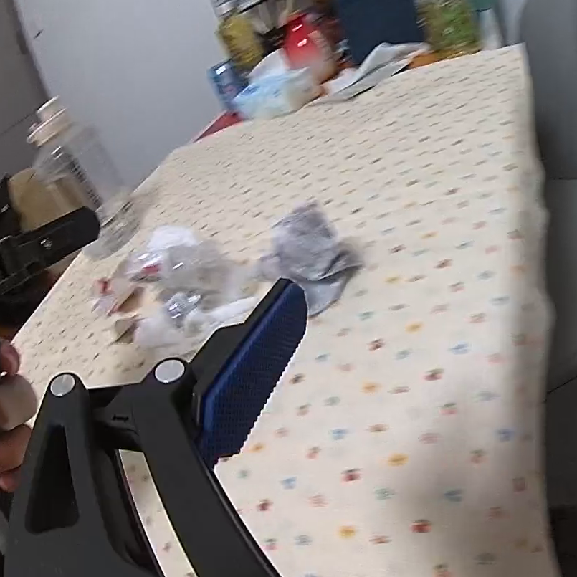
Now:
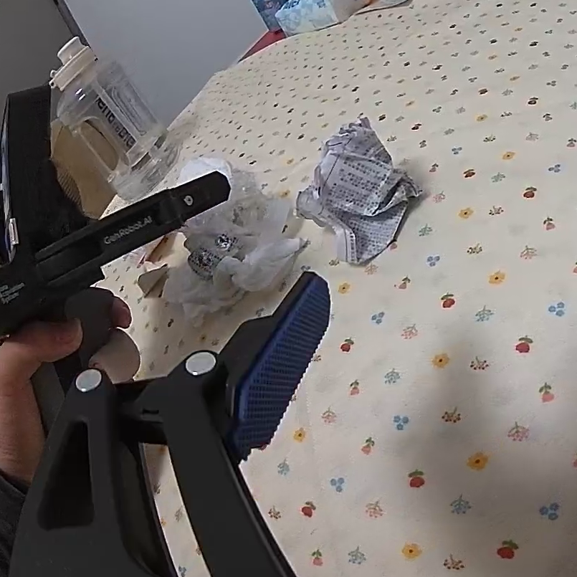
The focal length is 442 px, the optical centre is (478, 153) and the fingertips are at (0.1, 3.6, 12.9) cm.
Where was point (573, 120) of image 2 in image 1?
[483, 206]
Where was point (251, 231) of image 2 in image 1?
[215, 289]
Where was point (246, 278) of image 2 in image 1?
[212, 327]
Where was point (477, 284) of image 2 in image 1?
[399, 332]
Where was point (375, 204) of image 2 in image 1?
[321, 270]
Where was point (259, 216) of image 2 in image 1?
[222, 277]
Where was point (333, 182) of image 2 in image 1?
[286, 251]
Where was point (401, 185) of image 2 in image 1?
[342, 256]
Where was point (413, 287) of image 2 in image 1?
[350, 334]
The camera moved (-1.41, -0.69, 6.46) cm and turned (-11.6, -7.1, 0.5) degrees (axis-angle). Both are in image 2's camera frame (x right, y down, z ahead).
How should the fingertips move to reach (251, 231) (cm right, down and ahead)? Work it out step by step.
Match in image 1: (215, 289)
Lens distortion: too large to triangulate
Estimated depth ≈ 27.3 cm
Right of the camera ≈ -15.7 cm
Down from the camera ≈ 5.4 cm
Offset = (right, down, depth) - fingertips = (-15.7, 5.4, 27.3) - (0.1, 3.6, 12.9) = (-15.8, 1.8, 14.4) cm
Between the fingers? no
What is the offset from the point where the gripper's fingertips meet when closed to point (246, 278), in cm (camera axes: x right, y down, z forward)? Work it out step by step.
Match in image 1: (212, 327)
Lens distortion: too large to triangulate
Estimated depth ≈ 24.9 cm
Right of the camera ≈ -15.0 cm
Down from the camera ≈ 8.1 cm
Offset = (right, down, depth) - fingertips = (-15.0, 8.1, 24.9) - (0.1, 3.6, 12.9) = (-15.1, 4.5, 12.0) cm
Between the fingers? no
